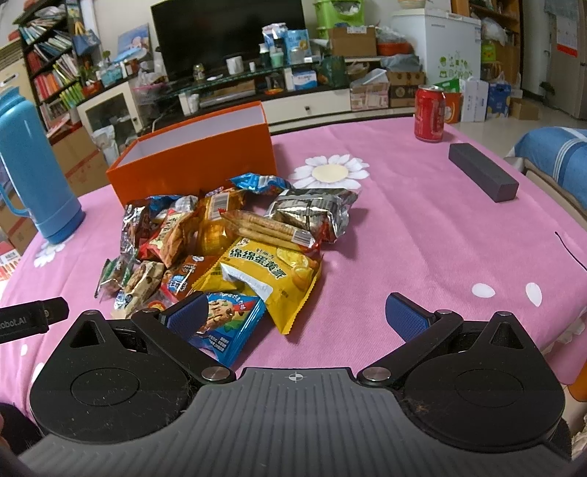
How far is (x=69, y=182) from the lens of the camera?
1.15 meters

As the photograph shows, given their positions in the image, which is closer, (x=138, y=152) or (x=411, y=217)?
(x=411, y=217)

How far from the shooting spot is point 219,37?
4.711 ft

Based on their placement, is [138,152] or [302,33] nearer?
[138,152]

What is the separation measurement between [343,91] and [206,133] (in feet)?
4.20

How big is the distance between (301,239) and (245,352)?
11.7 cm

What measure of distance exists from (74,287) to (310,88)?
1586 millimetres

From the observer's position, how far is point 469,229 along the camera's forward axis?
0.30 m

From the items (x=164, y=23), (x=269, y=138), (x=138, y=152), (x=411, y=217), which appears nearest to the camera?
(x=411, y=217)

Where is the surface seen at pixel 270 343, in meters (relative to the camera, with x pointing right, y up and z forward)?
(-0.027, -0.101, 0.231)

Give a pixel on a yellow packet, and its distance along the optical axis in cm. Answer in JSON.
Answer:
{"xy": [273, 275], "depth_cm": 24.1}

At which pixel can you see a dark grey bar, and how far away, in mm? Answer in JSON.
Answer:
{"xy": [482, 176], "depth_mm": 352}

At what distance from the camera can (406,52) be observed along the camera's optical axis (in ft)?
4.83

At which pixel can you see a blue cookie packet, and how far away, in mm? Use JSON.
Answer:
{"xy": [229, 323], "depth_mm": 219}

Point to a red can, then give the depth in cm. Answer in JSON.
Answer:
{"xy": [429, 112], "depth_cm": 46.2}

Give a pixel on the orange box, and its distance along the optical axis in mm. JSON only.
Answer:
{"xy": [198, 161], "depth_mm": 396}

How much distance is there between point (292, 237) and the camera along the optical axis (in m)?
0.26

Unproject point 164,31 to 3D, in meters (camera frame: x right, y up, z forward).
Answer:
(-0.931, 1.374, 1.324)

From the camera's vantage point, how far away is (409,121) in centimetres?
61.1

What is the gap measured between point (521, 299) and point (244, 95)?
5.553 feet

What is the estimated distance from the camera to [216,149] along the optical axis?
39.0 centimetres

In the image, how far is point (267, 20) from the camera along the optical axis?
1.40 m
